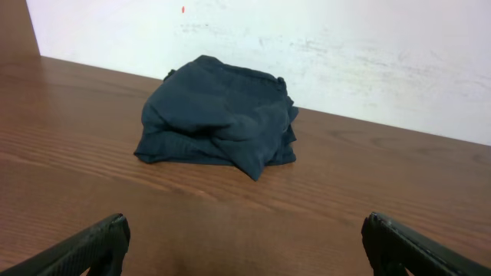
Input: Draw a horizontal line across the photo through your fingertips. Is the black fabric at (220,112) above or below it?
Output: In the photo, the black fabric at (220,112) is above the fingertips.
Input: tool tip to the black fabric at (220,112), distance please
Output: The gap from the gripper tips to the black fabric at (220,112) is around 0.263 m.
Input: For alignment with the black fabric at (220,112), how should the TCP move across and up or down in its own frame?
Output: The alignment correction needed for the black fabric at (220,112) in the gripper frame is 0.037 m to the left and 0.048 m down.
